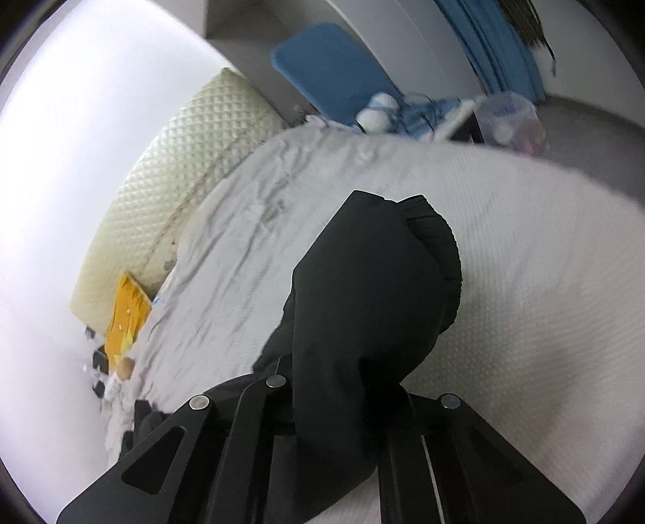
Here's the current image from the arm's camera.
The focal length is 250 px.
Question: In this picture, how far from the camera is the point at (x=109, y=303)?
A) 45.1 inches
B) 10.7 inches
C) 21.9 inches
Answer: A

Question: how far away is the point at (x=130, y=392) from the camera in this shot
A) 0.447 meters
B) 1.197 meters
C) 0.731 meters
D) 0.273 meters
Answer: C

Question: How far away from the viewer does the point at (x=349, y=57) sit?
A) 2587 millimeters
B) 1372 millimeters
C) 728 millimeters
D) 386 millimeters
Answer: C

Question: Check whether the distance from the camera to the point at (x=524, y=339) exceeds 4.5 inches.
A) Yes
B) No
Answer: A

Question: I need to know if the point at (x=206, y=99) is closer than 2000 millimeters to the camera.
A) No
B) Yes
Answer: B

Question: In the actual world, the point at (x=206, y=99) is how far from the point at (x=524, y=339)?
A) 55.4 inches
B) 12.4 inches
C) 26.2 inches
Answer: A

